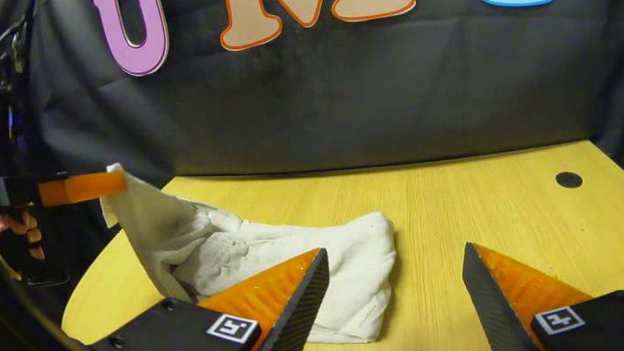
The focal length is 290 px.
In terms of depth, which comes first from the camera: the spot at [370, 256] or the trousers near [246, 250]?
The spot at [370, 256] is nearer the lens.
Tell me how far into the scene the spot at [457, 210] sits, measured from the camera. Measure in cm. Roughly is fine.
42 cm, roughly.
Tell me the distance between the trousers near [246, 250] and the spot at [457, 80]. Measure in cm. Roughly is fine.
Around 48 cm, point to point.
